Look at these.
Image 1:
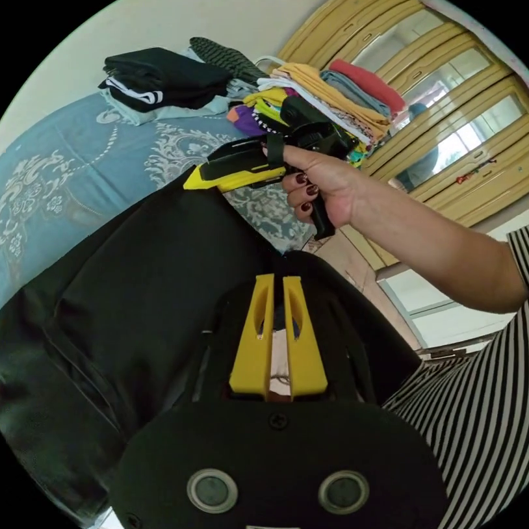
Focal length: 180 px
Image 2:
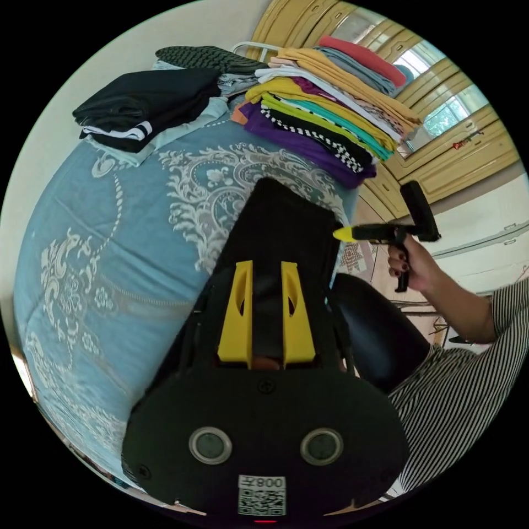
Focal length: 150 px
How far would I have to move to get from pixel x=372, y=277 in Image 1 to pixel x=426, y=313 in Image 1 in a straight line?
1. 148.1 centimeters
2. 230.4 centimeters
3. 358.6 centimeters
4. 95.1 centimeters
4
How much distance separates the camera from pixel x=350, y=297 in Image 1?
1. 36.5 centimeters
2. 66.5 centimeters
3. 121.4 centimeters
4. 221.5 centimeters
1
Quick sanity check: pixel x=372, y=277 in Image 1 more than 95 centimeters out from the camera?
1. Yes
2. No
1
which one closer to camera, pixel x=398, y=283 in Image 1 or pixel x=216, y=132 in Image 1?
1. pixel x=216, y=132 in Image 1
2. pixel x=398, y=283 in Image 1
1
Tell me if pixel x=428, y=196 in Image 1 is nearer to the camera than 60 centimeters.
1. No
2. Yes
1
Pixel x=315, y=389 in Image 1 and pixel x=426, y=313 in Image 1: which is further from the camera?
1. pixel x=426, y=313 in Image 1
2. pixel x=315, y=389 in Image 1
1
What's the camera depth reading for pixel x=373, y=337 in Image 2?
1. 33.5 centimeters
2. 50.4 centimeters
1
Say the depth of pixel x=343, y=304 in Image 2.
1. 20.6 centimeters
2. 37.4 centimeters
2
